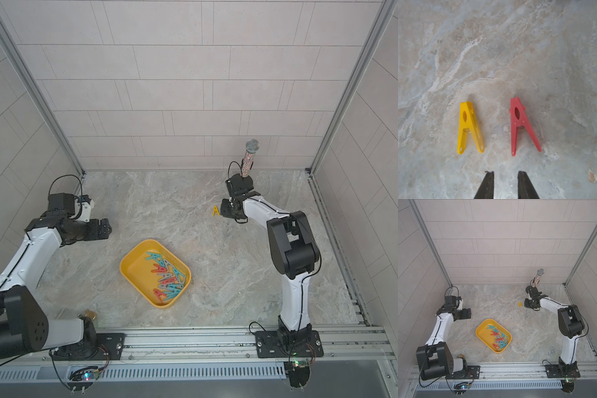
Operator: Tell me how to nudge the arm so it's aiming right at the laid-out red clothespin at column 517, row 123.
Robot: 1.1 centimeters right, then 1.8 centimeters up
Operator: Question for the scene: gripper goes 3 centimeters ahead in its facing direction — is the laid-out red clothespin at column 517, row 123 still beyond it?
A. Yes
B. No
Robot: A
